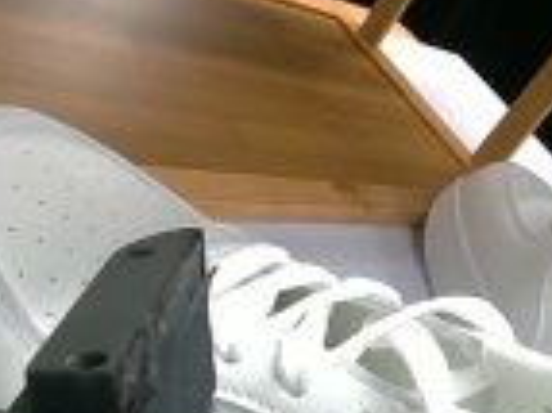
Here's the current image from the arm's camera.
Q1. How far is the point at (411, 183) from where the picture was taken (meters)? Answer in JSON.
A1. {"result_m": 0.475}

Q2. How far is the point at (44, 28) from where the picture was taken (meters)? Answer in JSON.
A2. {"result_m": 0.388}

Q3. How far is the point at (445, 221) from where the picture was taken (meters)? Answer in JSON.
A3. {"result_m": 0.397}

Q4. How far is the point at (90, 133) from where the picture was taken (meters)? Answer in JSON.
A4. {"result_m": 0.346}

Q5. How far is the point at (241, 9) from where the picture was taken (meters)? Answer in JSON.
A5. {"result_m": 0.536}

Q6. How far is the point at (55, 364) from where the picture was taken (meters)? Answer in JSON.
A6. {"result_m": 0.079}

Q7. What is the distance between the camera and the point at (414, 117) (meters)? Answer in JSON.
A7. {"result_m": 0.560}

